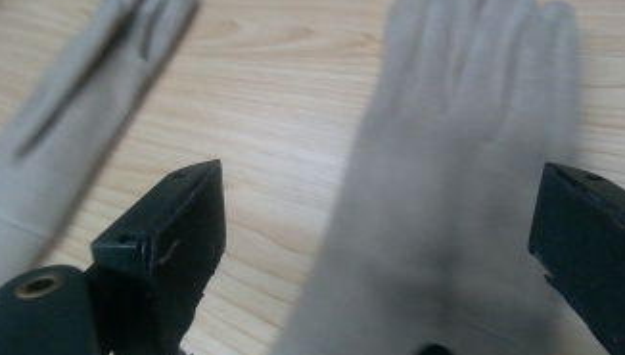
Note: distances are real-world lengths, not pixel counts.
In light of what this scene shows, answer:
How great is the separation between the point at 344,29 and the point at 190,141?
0.10m

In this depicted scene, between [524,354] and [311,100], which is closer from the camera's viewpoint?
[524,354]

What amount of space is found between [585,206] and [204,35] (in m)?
0.23

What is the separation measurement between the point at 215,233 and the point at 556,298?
0.11 meters

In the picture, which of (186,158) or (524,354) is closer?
(524,354)

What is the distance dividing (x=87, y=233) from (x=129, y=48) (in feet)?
0.34

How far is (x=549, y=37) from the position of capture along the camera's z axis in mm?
177

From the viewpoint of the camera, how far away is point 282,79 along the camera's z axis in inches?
8.41

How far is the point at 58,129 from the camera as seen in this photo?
0.740 feet

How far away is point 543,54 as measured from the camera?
0.573ft

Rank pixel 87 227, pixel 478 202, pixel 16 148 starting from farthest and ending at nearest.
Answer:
1. pixel 16 148
2. pixel 87 227
3. pixel 478 202

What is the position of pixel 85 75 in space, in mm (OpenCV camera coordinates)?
(-122, -55, 231)

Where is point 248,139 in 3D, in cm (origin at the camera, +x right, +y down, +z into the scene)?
(-3.1, -1.9, 20.3)

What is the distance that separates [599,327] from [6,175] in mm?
282

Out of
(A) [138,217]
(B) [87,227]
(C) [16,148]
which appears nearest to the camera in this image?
(A) [138,217]

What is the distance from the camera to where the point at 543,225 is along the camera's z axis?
91 millimetres

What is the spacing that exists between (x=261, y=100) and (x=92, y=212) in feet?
0.33

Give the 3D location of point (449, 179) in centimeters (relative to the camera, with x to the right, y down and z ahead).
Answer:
(5.4, 0.1, 16.1)

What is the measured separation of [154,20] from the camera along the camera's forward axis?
250 millimetres

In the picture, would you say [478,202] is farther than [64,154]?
No

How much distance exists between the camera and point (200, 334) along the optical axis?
0.17m

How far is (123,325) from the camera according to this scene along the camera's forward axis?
69 mm

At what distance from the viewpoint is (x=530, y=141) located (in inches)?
6.26
